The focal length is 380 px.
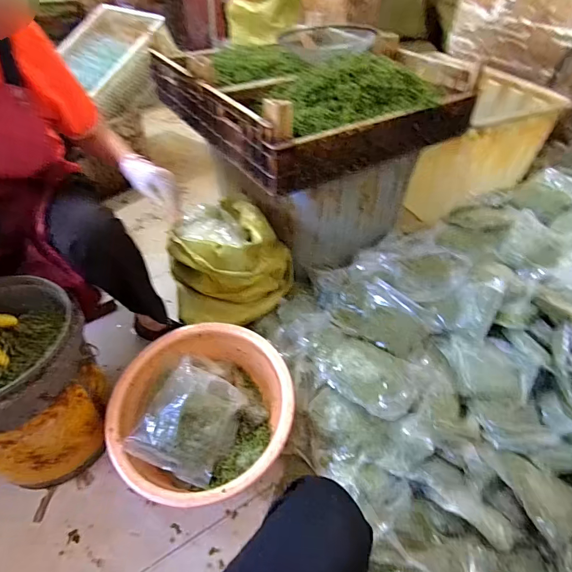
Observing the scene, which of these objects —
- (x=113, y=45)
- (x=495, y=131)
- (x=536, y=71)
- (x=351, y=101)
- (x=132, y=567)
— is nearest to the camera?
(x=132, y=567)

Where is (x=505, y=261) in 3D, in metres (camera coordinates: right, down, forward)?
(0.605, -0.068, 1.047)

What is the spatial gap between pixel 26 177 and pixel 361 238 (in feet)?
3.09

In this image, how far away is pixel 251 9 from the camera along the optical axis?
196.0 cm

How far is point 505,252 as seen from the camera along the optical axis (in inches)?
41.19

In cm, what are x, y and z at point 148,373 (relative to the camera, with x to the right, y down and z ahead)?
(-31.9, 20.1, 87.8)

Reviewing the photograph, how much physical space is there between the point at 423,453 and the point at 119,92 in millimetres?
1743

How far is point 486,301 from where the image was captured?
929mm

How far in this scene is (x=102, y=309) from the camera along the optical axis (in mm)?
1190

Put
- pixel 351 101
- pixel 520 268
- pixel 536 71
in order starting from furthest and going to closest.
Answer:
pixel 536 71
pixel 520 268
pixel 351 101

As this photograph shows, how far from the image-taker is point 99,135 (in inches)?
36.53

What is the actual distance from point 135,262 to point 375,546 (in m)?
0.79

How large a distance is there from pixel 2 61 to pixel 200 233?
0.61m

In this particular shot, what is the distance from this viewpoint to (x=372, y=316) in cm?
104.4

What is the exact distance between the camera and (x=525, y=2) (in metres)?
1.53

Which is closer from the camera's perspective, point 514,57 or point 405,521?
point 405,521

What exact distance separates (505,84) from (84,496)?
6.631ft

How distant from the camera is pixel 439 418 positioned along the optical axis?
773 mm

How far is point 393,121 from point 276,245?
423 mm

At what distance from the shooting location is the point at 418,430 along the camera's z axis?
781 millimetres

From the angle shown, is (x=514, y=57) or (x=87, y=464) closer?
(x=87, y=464)

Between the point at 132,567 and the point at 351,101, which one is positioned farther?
the point at 351,101

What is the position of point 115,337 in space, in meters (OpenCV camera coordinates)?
(-0.554, 0.169, 1.234)
